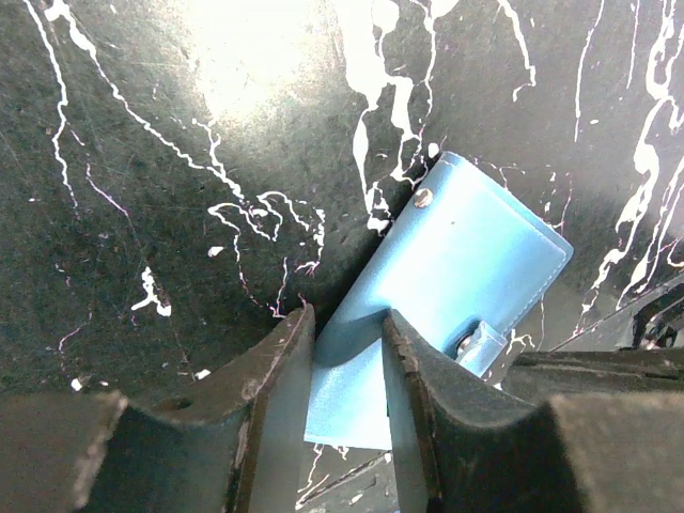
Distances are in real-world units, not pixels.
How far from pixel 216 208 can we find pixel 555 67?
0.394 ft

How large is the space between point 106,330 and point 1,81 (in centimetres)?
6.1

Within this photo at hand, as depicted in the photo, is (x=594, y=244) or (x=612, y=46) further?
(x=594, y=244)

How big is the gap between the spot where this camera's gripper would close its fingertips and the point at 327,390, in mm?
27

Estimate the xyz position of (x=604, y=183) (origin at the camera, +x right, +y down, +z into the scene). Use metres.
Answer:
(0.116, -0.032, 0.202)

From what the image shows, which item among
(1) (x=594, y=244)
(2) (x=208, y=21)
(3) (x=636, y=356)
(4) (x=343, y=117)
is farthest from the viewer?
(1) (x=594, y=244)

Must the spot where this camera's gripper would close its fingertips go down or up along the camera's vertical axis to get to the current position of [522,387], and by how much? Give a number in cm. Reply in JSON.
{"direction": "down", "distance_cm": 2.7}

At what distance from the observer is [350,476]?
219 mm

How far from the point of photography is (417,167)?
0.143 m

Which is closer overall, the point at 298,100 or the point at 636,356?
the point at 298,100

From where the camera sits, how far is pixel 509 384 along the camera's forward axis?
0.551 ft

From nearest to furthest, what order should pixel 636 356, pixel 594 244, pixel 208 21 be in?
pixel 208 21 < pixel 636 356 < pixel 594 244

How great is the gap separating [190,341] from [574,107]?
0.155 m

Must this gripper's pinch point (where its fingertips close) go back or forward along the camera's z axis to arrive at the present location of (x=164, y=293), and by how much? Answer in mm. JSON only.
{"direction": "back", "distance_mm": 28}

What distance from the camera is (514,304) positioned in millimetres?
175

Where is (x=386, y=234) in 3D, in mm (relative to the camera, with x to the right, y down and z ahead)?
(15, -7, 151)

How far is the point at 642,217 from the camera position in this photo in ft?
0.774

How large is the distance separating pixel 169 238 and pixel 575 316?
8.85 inches

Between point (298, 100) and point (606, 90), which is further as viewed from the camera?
point (606, 90)

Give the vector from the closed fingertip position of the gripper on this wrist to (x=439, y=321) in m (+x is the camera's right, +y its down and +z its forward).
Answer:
(0.034, 0.003, 0.011)

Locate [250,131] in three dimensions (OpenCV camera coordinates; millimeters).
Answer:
(-22, -30, 112)

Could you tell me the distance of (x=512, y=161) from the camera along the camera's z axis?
0.164m

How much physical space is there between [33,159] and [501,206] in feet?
0.411

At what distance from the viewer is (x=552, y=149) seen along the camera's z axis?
17.2cm

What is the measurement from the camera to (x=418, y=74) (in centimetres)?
12.7

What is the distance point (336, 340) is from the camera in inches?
5.83
